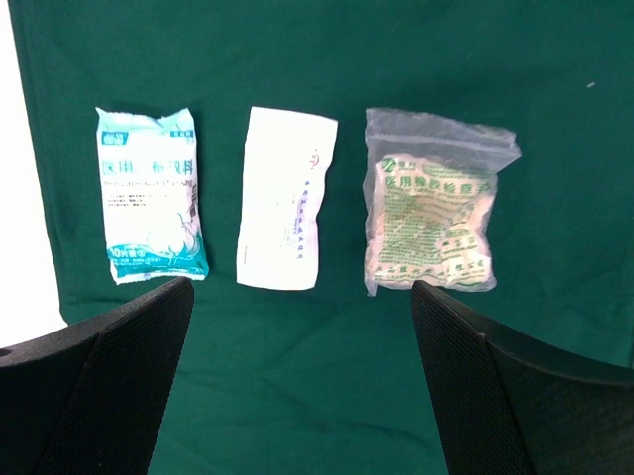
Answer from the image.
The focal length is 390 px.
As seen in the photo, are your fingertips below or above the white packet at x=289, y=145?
below

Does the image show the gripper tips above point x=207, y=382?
yes

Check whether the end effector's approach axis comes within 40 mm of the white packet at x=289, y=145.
yes

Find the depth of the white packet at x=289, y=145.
235 mm

